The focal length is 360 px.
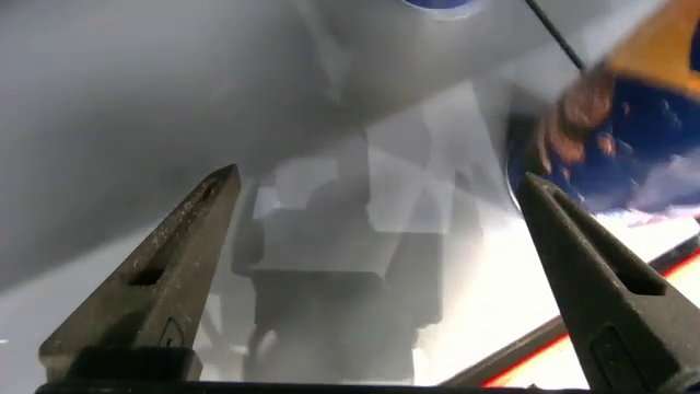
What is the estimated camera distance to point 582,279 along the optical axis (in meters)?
0.090

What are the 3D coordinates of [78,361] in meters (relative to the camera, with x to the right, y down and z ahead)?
(-0.047, 0.028, 0.062)

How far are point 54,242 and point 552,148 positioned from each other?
0.739 ft

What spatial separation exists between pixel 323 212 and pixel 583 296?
111mm

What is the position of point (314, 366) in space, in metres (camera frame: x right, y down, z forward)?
(-0.015, 0.071, 0.154)

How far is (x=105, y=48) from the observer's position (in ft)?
0.623

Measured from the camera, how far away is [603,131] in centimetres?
12.3

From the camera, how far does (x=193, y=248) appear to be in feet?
0.297

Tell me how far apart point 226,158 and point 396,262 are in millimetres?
97

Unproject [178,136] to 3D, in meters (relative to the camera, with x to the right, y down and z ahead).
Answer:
(-0.086, -0.032, 0.179)

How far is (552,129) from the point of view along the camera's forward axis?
0.487 feet

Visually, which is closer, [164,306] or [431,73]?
[164,306]

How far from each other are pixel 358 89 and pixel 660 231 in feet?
0.557

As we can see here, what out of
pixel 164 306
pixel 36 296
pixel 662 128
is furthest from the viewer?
pixel 36 296

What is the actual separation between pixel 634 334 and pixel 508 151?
5.04 inches

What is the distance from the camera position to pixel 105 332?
0.067 m

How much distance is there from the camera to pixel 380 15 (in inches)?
8.05

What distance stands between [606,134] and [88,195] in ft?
0.721

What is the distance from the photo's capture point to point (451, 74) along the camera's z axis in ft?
0.646

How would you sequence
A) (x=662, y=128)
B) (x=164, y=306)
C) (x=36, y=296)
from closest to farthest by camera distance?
(x=164, y=306) < (x=662, y=128) < (x=36, y=296)

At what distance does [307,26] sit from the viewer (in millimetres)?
199

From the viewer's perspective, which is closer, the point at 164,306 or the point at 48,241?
the point at 164,306

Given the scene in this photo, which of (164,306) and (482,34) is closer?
(164,306)
